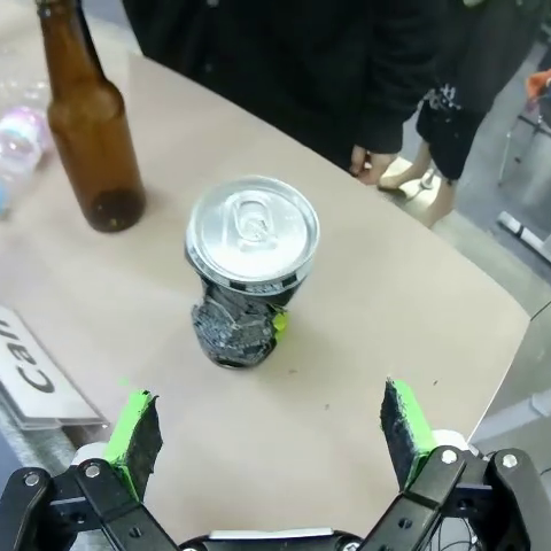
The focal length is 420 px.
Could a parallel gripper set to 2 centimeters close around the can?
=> no
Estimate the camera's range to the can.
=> 17.4 centimeters
